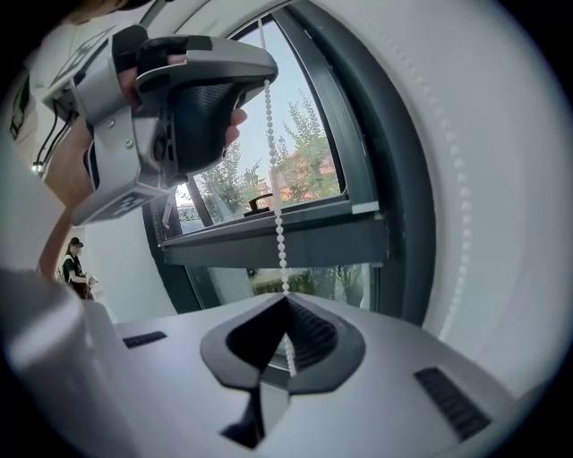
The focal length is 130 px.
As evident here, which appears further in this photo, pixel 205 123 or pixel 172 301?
pixel 172 301

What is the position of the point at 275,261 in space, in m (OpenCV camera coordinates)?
(-0.020, 0.062, 0.226)

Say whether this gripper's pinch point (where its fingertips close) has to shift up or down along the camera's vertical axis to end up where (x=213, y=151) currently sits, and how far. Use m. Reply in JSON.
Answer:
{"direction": "up", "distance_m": 0.113}

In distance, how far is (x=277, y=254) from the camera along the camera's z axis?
0.222m

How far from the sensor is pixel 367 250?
16.5 centimetres

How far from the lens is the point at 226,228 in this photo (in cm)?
23.7

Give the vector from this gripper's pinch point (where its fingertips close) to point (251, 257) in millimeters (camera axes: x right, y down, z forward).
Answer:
(-61, 6, 139)

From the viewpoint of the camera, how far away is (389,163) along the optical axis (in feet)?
0.357

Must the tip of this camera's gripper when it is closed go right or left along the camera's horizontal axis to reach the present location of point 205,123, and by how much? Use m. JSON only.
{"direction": "left", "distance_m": 0.058}

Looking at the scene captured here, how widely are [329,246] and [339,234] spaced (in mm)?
22

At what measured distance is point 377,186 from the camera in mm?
139

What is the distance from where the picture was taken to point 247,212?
511 millimetres

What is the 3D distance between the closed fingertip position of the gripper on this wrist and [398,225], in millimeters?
134

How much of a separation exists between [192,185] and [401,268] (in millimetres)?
781

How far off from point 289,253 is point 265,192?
1.020ft

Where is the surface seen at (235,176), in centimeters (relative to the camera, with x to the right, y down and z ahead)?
(-20.0, -19.2, 49.1)

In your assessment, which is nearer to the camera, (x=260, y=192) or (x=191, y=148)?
(x=191, y=148)

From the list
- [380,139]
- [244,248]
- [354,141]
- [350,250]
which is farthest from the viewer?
[244,248]

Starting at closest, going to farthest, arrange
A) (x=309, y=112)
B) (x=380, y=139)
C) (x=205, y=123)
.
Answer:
1. (x=205, y=123)
2. (x=380, y=139)
3. (x=309, y=112)

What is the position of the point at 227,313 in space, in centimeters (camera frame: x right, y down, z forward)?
(-3.5, 5.2, 6.8)

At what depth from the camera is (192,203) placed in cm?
60.0

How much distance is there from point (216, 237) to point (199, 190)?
0.502 meters

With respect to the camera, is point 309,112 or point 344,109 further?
point 309,112

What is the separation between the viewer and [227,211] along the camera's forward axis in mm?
564

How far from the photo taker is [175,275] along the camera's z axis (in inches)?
18.48

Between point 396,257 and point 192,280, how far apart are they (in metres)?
0.732

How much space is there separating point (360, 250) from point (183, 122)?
0.237 meters
